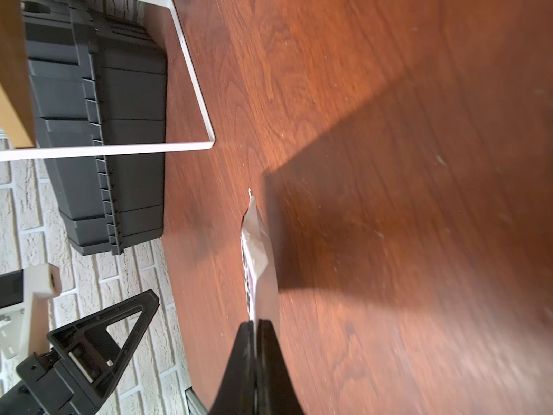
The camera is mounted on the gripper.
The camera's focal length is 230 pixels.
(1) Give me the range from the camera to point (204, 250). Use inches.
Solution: 12.6 inches
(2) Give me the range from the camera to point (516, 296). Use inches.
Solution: 3.4 inches
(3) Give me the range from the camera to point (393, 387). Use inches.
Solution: 5.1 inches
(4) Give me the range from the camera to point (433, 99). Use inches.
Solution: 3.8 inches
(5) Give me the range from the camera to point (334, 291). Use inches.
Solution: 5.9 inches
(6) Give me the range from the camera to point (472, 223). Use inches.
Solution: 3.7 inches
